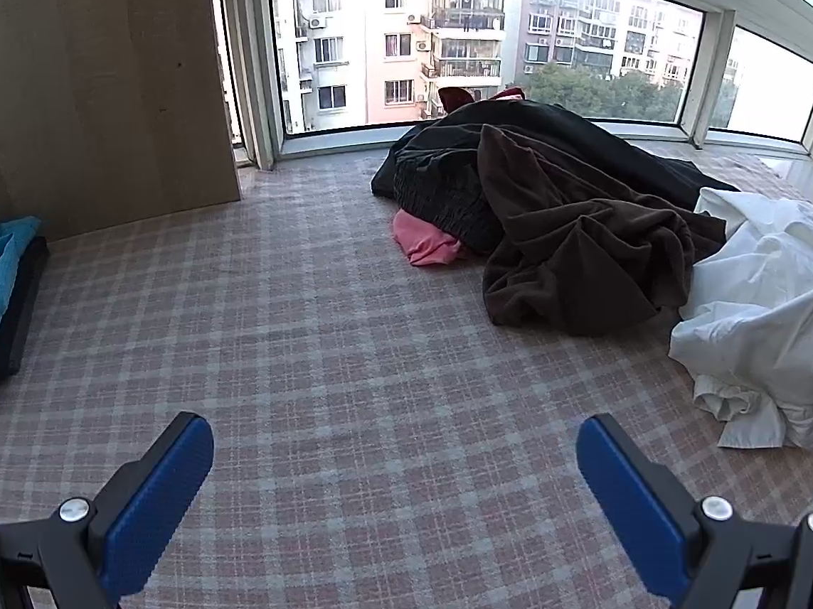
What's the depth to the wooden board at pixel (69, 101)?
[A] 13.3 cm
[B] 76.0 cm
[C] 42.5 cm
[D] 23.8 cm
[C]
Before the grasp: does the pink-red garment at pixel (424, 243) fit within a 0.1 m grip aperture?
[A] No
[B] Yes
[B]
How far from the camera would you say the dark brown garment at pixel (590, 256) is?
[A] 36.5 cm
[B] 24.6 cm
[A]
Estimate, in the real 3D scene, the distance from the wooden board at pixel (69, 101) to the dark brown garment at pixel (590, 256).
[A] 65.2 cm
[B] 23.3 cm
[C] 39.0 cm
[A]
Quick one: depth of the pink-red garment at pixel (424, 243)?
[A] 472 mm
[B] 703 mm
[A]
